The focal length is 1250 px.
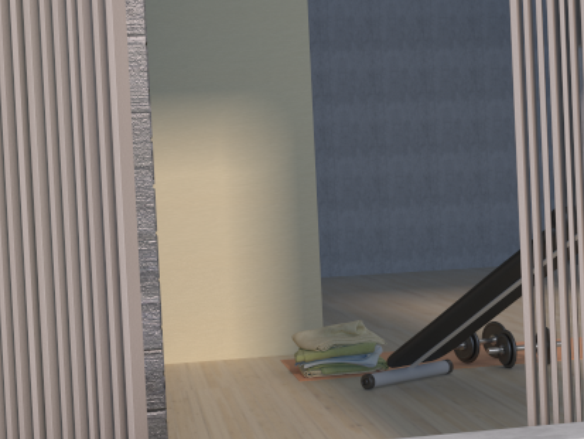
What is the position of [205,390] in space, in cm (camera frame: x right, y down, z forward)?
(-37, 74, 552)

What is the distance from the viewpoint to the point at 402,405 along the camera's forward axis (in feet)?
15.9

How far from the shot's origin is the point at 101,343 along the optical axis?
114 inches

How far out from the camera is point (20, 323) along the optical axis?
2864mm

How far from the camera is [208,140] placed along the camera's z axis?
6.44 metres

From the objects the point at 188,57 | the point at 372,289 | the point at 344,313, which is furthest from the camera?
the point at 372,289

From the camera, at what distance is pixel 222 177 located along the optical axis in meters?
6.45

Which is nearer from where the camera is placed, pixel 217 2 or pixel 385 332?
pixel 217 2

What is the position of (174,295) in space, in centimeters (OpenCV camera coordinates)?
(-59, 38, 643)

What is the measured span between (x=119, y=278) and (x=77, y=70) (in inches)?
18.9

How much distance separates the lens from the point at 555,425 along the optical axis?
117 inches

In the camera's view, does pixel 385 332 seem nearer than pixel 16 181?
No

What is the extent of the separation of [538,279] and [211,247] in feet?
11.8

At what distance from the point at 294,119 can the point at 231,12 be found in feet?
2.07

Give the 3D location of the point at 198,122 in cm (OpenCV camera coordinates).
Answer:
(-47, -49, 643)

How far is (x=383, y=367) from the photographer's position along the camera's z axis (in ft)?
18.7

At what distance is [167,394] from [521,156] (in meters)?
2.84

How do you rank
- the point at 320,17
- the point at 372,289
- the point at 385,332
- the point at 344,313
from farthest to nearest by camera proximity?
the point at 320,17 > the point at 372,289 > the point at 344,313 > the point at 385,332

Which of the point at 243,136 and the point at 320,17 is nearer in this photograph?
the point at 243,136

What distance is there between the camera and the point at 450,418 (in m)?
4.52

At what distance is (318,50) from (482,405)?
745 cm

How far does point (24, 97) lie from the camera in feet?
9.41

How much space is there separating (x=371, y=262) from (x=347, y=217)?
1.60ft
